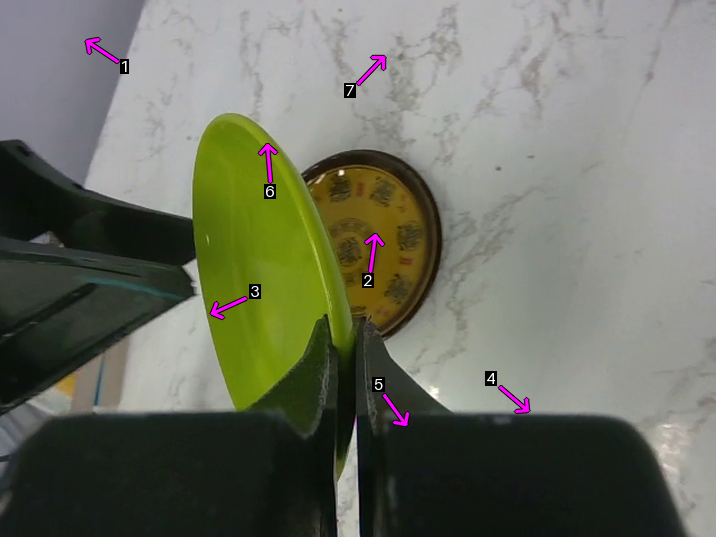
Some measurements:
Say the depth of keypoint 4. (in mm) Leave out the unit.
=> 283
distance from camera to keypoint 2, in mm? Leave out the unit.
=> 341
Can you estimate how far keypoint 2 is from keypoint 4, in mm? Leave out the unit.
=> 163
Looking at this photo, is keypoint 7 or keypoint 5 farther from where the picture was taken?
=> keypoint 7
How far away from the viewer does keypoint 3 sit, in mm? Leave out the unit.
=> 235
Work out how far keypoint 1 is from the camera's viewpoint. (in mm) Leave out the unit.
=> 570
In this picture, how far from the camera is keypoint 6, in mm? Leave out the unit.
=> 142
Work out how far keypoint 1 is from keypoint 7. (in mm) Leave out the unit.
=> 440
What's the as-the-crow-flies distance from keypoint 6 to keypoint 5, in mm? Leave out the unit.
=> 124
